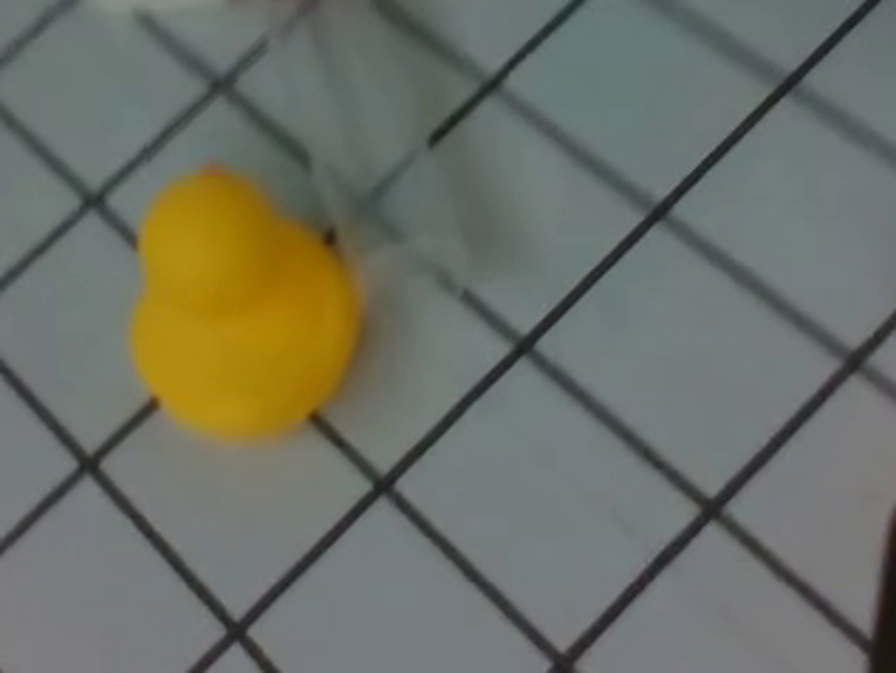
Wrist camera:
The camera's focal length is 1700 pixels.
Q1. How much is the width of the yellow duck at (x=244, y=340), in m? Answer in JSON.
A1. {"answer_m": 0.05}

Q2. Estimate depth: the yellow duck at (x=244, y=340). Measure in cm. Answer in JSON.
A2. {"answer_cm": 33}

